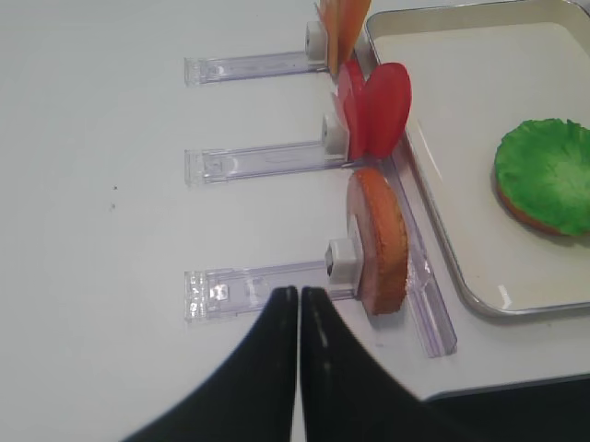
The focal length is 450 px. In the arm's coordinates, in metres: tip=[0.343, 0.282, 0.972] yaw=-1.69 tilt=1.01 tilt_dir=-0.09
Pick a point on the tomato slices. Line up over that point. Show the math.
Tomato slices: at (376, 109)
Going straight down, the gripper lands at: (312, 437)
Error right in the picture: about 0.063 m
Error up in the picture: about 0.237 m
Picture right, in the arm's axes = (cos(yaw), sin(yaw)) = (cos(-1.69), sin(-1.69)) = (-0.119, -0.993)
Picture up, in the arm's axes = (-sin(yaw), cos(yaw)) = (0.993, -0.119)
Move = error right * picture right + error up * picture up = 0.063 * (-0.119, -0.993) + 0.237 * (0.993, -0.119) = (0.228, -0.091) m
Goal = tip + move = (0.343, 0.282) + (0.228, -0.091) = (0.571, 0.191) m
Length of the move = sqrt(0.228^2 + (-0.091)^2) = 0.245 m
Lined up already (within 0.02 m)? 0.245 >= 0.02, so no
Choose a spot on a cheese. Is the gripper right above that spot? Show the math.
Cheese: at (343, 26)
Going straight down, the gripper lands at: (312, 437)
Error right in the picture: about 0.043 m
Error up in the picture: about 0.342 m
Picture right, in the arm's axes = (cos(yaw), sin(yaw)) = (cos(-1.69), sin(-1.69)) = (-0.119, -0.993)
Picture up, in the arm's axes = (-sin(yaw), cos(yaw)) = (0.993, -0.119)
Move = error right * picture right + error up * picture up = 0.043 * (-0.119, -0.993) + 0.342 * (0.993, -0.119) = (0.334, -0.083) m
Goal = tip + move = (0.343, 0.282) + (0.334, -0.083) = (0.677, 0.199) m
Length of the move = sqrt(0.334^2 + (-0.083)^2) = 0.344 m
Lined up (within 0.02 m)? 0.344 >= 0.02, so no
